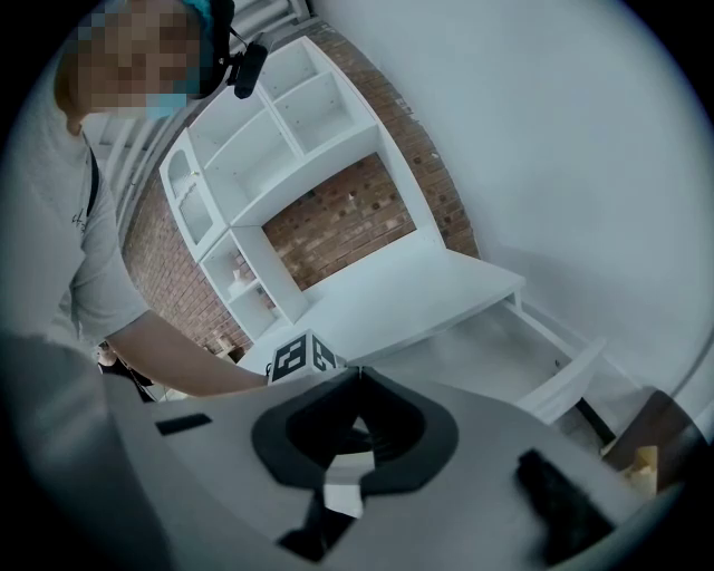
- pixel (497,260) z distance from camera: 72.6 centimetres.
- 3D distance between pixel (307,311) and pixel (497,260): 99.7 centimetres.
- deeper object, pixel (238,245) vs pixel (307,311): Pixel (307,311).
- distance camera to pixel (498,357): 26.5 centimetres.
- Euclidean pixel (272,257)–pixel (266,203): 27.5 centimetres.
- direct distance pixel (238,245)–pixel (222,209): 18.3 centimetres.
